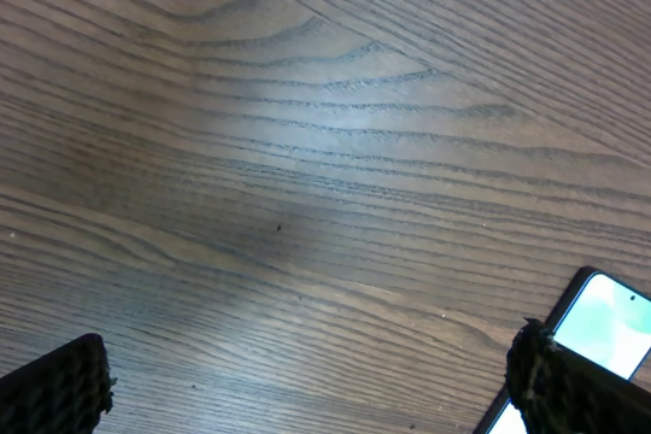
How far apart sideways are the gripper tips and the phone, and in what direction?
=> right: 19.4 centimeters
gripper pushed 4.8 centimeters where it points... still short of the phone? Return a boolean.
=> true
